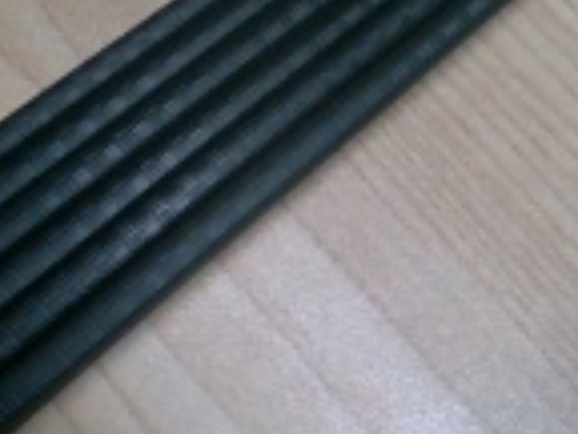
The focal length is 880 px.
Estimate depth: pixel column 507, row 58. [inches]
The depth is 4.8 inches.
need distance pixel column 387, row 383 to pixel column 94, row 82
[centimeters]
Around 5.3 centimeters.
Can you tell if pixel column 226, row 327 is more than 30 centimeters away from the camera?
no
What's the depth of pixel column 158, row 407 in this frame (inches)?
It's roughly 3.9 inches from the lens.
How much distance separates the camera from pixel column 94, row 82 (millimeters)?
About 114 millimeters.
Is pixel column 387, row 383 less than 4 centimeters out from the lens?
no
